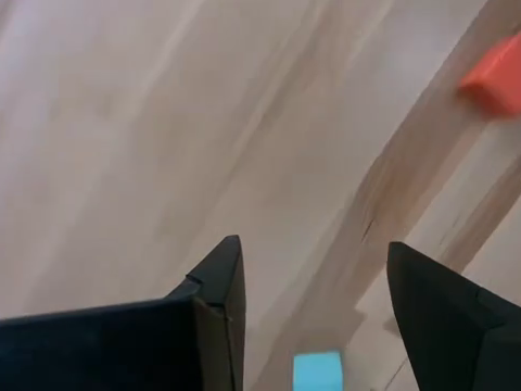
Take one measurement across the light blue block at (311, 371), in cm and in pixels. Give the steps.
True size ≈ 3.0 cm
Edge pixels: (293, 371), (341, 371)
Apparent size = 341 - 293 = 48 px
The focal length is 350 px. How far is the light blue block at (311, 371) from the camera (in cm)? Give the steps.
Depth = focal length * true size / apparent size = 350 * 3.0 / 48 = 21.9 cm
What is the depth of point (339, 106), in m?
0.20
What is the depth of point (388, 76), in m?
0.20
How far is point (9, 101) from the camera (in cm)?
19.4
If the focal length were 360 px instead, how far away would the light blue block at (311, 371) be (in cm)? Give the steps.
Depth = focal length * true size / apparent size = 360 * 3.0 / 48 = 22.5 cm
